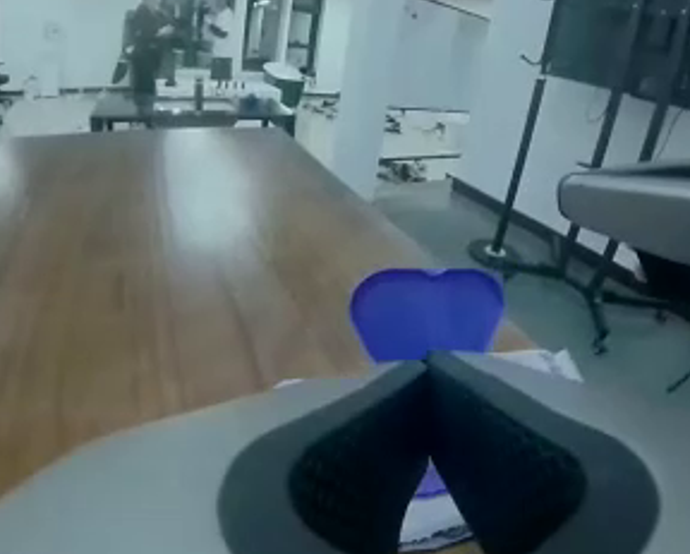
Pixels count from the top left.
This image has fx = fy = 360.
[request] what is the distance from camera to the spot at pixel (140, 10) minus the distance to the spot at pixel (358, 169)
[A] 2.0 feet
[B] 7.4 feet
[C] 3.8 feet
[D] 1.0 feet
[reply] C
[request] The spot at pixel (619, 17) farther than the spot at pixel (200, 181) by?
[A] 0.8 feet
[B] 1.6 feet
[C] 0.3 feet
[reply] B
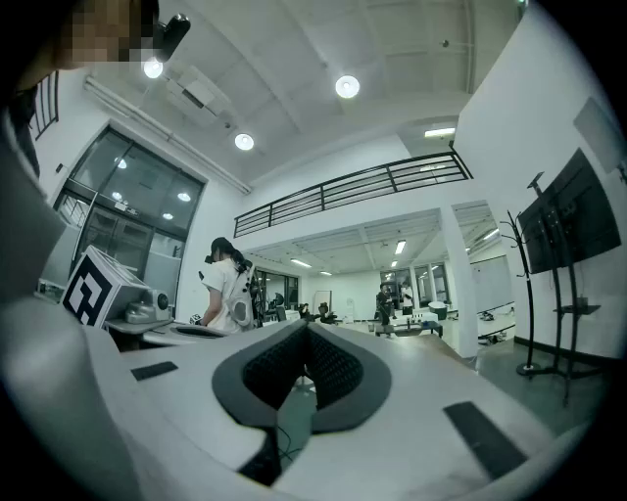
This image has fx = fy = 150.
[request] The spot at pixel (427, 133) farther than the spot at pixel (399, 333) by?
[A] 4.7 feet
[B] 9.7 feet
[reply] A
